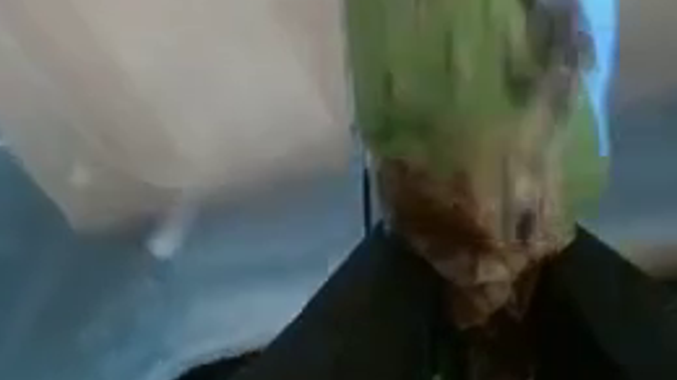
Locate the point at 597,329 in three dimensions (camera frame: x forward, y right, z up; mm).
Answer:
(69, 21, -11)

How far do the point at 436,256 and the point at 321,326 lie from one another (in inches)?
0.67

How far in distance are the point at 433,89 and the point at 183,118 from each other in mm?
140

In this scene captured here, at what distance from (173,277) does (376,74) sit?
161 millimetres

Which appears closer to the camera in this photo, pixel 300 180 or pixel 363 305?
pixel 363 305

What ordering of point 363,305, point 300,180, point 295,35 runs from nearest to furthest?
1. point 363,305
2. point 295,35
3. point 300,180

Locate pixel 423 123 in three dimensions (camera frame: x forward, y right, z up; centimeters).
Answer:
(7.8, 0.8, 0.6)

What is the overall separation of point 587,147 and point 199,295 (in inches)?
6.25

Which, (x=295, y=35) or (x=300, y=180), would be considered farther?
(x=300, y=180)

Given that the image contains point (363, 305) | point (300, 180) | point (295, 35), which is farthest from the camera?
point (300, 180)

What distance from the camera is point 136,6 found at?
0.189 m

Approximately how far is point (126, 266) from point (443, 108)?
6.82 inches

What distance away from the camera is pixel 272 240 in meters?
0.220

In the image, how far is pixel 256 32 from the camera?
18.7 cm

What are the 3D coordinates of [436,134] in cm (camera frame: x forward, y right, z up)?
(7.8, 0.9, 0.5)

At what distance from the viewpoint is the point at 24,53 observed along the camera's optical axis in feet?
0.676

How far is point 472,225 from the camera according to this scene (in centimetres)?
8.1

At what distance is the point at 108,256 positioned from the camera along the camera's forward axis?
23.7cm

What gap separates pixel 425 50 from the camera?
7.5 cm

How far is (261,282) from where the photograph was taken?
219 millimetres

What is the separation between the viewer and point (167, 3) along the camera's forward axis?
0.187 metres
